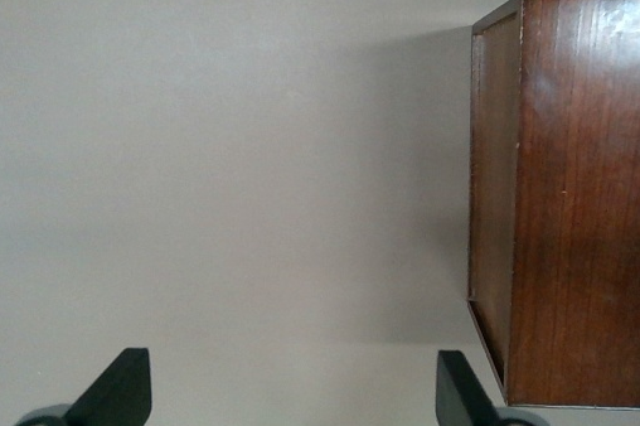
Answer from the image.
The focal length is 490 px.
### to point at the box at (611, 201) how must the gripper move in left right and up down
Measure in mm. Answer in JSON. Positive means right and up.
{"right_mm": 235, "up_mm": 36}

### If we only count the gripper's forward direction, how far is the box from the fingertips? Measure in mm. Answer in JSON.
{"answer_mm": 219}

